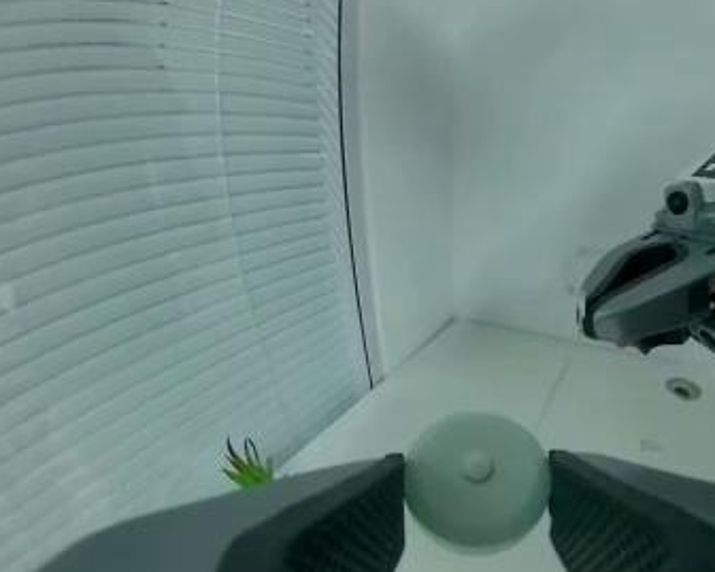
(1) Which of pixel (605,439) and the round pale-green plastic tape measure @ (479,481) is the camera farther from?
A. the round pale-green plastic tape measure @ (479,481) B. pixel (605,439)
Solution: B. pixel (605,439)
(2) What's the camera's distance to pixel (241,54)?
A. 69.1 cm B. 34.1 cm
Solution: B. 34.1 cm
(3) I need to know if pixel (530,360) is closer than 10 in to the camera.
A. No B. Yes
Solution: A. No
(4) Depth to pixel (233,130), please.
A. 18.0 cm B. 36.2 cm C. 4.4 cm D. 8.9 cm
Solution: B. 36.2 cm
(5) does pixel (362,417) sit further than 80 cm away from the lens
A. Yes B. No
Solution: B. No
